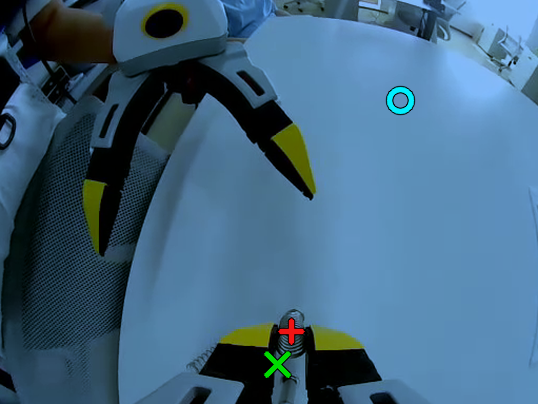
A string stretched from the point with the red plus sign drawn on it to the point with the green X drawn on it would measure 103 mm.
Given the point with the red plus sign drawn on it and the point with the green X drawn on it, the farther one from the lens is the point with the green X drawn on it.
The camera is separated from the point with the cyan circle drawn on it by 271 mm.
